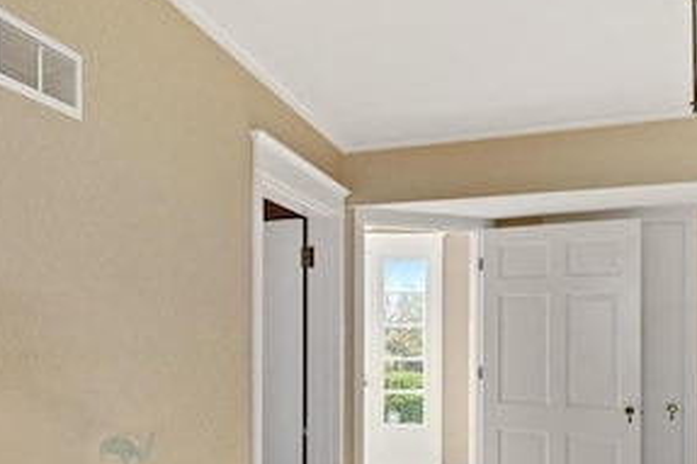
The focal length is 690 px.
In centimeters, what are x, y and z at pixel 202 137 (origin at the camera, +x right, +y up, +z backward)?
(-54, 33, -252)

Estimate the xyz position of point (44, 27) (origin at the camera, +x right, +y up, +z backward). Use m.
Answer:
(-0.77, 0.50, -1.72)

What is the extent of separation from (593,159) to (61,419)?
323 cm

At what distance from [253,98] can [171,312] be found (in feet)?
3.81

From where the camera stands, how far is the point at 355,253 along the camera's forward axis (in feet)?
14.1

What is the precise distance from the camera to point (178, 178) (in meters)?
2.32

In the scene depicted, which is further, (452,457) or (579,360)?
(452,457)

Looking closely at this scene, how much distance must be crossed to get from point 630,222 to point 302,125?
2.16 meters

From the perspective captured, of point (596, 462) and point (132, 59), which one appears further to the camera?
point (596, 462)

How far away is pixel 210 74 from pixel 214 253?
663 millimetres

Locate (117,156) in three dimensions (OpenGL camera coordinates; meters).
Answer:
(-0.68, 0.21, -1.98)

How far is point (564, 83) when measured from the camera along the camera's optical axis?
3.44 meters

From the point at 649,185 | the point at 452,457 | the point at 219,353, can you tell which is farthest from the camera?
the point at 452,457

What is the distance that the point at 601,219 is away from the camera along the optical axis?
474 cm

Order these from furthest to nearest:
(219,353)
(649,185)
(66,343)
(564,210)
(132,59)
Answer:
(564,210) → (649,185) → (219,353) → (132,59) → (66,343)

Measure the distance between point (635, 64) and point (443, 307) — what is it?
3.03 m

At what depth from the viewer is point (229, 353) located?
261 centimetres

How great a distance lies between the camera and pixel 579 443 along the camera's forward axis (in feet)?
14.4

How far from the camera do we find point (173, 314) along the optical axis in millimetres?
2225

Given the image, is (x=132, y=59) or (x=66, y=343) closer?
(x=66, y=343)

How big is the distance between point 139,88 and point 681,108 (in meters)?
2.84

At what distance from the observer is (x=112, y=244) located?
191 cm

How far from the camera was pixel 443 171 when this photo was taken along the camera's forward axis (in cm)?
423
